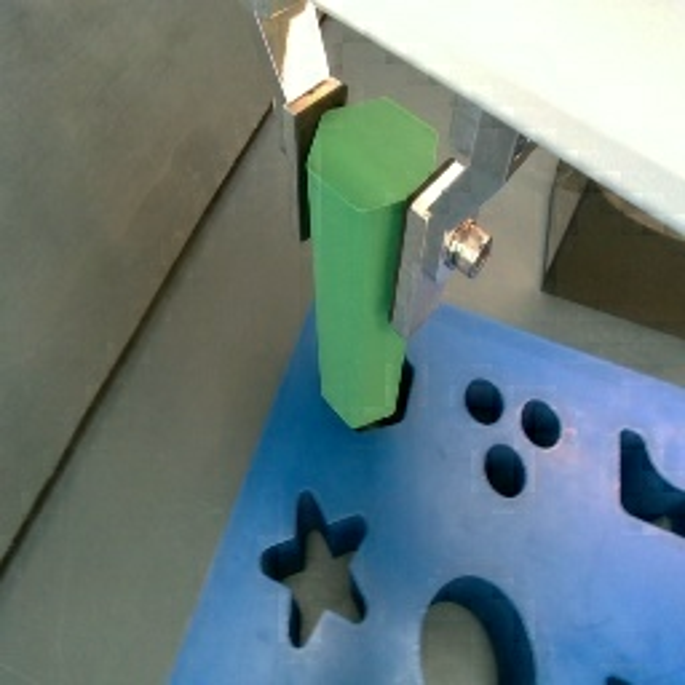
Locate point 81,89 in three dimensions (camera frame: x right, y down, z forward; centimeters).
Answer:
(-15.9, -12.1, 26.1)

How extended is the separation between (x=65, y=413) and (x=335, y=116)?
21.2 cm

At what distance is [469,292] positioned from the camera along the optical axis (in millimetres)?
289

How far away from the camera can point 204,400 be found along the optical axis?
261 millimetres

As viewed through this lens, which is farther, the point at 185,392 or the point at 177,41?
the point at 177,41

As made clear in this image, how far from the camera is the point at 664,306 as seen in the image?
25.9cm

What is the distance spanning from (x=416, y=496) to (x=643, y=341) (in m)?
0.193

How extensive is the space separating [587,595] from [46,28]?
355 millimetres

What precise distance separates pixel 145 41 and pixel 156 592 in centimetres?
27.3

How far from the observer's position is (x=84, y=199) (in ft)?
0.850

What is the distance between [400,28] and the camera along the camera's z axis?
80mm

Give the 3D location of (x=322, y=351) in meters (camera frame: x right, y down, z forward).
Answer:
(-0.005, 0.002, 0.180)

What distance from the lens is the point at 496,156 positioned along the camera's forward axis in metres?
0.100

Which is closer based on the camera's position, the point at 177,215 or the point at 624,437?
the point at 624,437

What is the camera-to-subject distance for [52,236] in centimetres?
24.4

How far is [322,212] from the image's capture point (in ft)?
0.429

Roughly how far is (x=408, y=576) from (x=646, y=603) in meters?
0.092

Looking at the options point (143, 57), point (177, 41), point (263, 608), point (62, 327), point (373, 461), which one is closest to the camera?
point (263, 608)

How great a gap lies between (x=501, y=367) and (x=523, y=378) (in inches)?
0.42

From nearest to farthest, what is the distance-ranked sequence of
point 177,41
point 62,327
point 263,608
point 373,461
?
point 263,608 < point 373,461 < point 62,327 < point 177,41

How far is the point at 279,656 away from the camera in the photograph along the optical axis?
6.21 inches

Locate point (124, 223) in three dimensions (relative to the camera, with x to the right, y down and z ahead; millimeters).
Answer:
(-140, -61, 279)

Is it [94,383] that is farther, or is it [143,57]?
[143,57]
